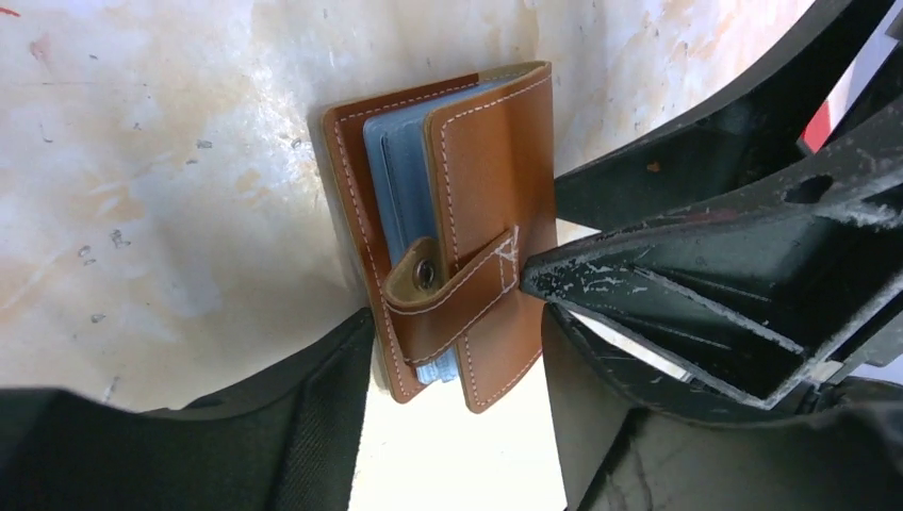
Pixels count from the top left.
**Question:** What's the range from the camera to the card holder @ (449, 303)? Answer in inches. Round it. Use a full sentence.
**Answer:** In camera coordinates, the card holder @ (449, 303) has a depth of 5 inches.

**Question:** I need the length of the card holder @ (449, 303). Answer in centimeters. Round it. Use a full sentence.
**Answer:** In real life, the card holder @ (449, 303) is about 11 centimeters long.

